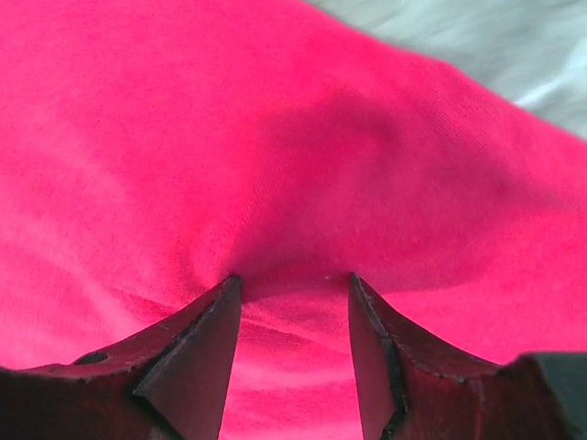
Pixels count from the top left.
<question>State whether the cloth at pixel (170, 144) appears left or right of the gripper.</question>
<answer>left</answer>
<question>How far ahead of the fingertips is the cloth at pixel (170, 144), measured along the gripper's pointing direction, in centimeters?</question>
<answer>2.2 cm</answer>
